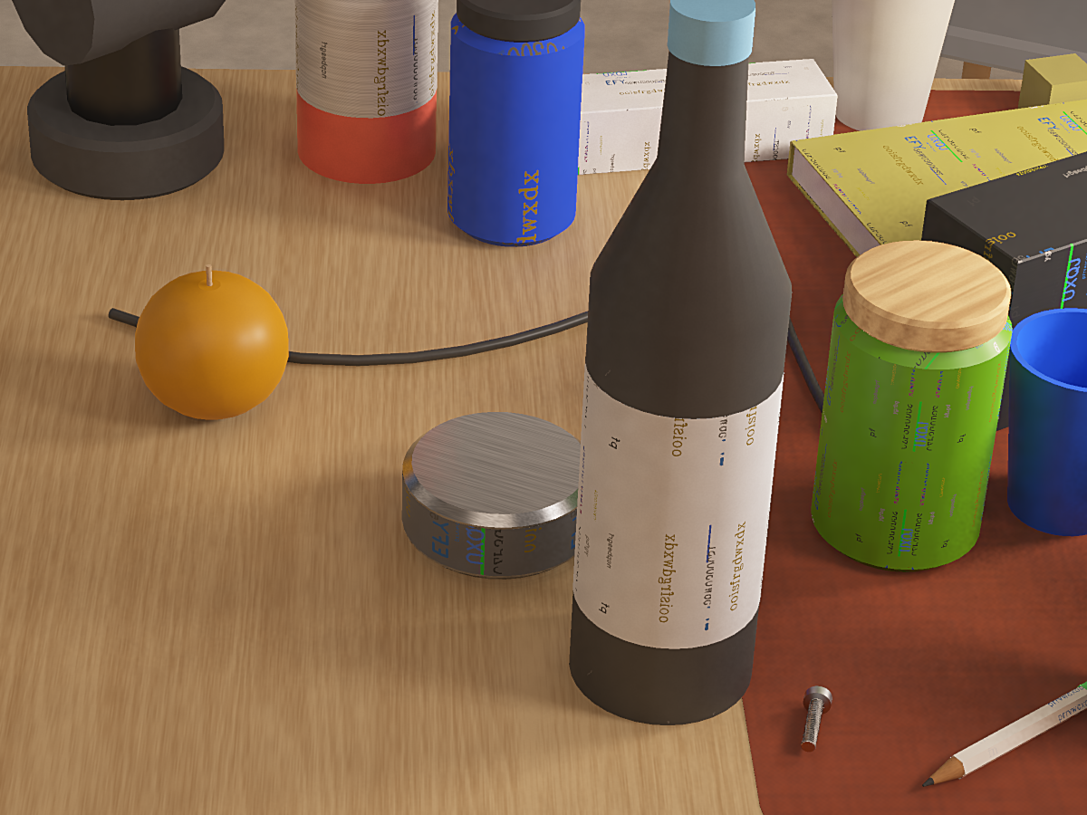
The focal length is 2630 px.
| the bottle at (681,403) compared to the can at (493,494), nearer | The bottle |
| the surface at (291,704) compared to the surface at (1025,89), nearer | The surface at (291,704) |
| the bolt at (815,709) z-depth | 105.7cm |
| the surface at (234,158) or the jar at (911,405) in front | The jar at (911,405) |
